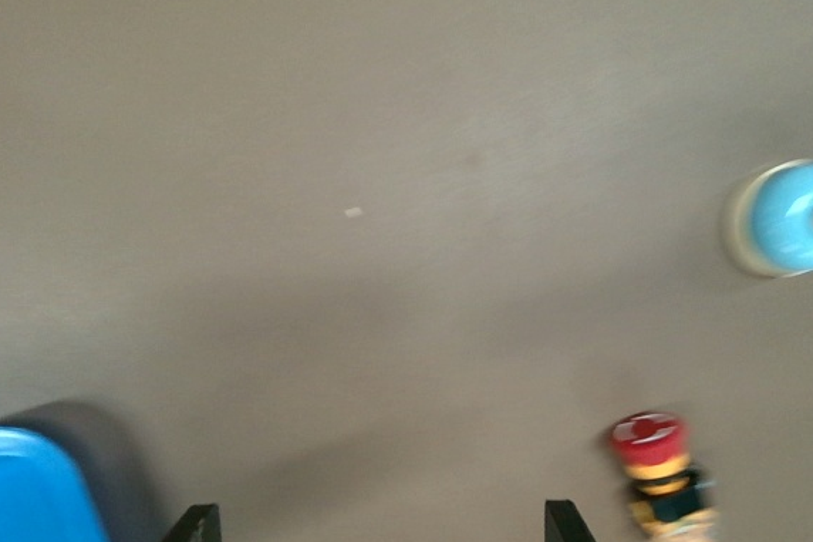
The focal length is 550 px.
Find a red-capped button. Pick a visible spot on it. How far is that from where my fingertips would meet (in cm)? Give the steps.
Where the fingertips would meet: at (383, 511), depth ~ 16.4 cm
Red-capped button: at (651, 437), depth ~ 30.3 cm
Ahead = object depth - fingertip depth = 30.3 - 16.4 = 13.9 cm
Right of the fingertips ~ 13.9 cm
Down from the fingertips ~ 1.0 cm
Total distance = sqrt(ahead**2 + right**2 + down**2) = sqrt(13.9**2 + 13.9**2 + 1.0**2) = 19.7 cm
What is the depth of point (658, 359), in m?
0.325
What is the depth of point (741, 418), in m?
0.335
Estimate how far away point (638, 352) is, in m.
0.324
